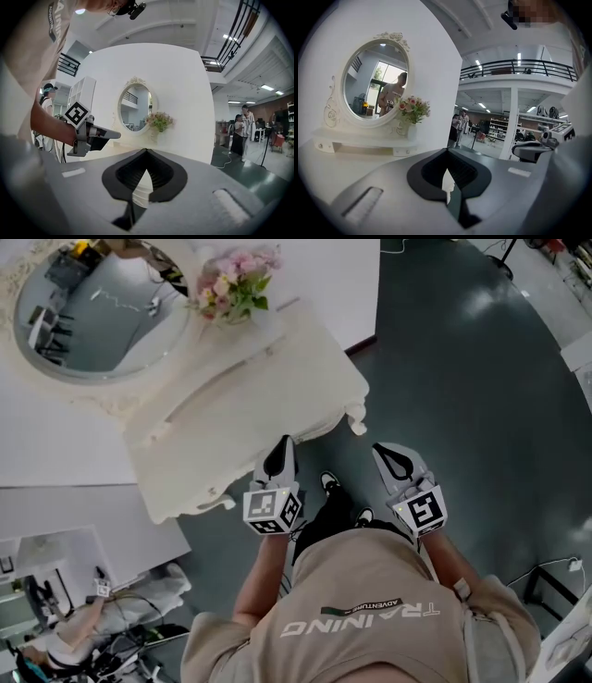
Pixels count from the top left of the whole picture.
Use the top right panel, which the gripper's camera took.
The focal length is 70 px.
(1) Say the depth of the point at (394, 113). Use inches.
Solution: 15.6 inches
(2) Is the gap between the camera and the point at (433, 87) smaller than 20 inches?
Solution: no
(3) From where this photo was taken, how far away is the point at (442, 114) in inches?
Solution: 31.1 inches
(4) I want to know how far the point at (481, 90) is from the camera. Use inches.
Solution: 103.7 inches
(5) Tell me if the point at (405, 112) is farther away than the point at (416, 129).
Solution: no
